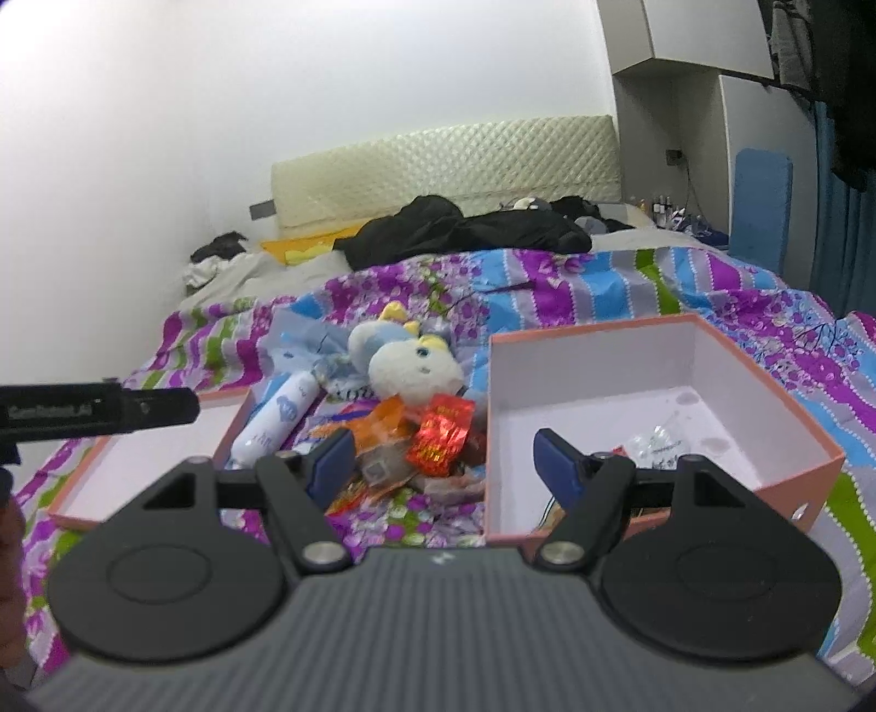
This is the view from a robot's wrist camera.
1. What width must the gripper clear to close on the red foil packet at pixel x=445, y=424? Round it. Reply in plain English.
The true width of the red foil packet at pixel x=445, y=424 is 6cm.
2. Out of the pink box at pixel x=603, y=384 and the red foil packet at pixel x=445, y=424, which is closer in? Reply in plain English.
For the pink box at pixel x=603, y=384 versus the red foil packet at pixel x=445, y=424, closer to the camera is the red foil packet.
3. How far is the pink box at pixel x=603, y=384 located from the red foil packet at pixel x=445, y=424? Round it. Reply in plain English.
Measured in 3D, the distance from the pink box at pixel x=603, y=384 to the red foil packet at pixel x=445, y=424 is 25cm.
